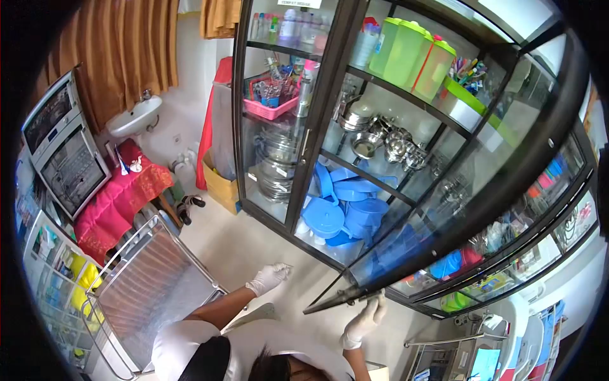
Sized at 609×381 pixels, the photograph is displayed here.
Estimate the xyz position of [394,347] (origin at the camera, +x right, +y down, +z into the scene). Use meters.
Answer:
(0.646, 1.255, 1.108)

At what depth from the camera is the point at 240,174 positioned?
1.23 m

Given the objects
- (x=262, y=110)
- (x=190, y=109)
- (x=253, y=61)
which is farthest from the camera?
(x=190, y=109)

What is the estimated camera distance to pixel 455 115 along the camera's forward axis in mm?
475

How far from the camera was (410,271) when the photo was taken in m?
0.26

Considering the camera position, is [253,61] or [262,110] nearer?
[262,110]

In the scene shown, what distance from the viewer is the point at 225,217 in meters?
1.60

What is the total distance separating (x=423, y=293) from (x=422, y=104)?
4.105 feet

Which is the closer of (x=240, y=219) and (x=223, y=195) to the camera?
(x=223, y=195)

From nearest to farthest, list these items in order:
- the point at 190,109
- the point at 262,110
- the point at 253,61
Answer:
the point at 262,110 → the point at 253,61 → the point at 190,109

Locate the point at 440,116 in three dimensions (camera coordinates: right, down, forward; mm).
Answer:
(393, -238, 488)

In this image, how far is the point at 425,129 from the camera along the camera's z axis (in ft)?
3.31

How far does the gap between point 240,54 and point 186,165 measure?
4.192ft

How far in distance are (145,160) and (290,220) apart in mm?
1038

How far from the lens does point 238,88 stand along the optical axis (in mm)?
758

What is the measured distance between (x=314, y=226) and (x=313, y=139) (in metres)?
0.70

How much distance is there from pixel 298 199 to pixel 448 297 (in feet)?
4.46

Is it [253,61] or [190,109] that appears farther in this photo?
[190,109]

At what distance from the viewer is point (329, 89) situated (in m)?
0.58

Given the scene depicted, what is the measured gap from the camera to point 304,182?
3.122ft

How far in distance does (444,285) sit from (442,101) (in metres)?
1.10

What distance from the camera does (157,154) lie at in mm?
1228

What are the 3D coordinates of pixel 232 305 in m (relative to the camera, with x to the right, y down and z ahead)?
(-0.208, 0.287, 0.402)
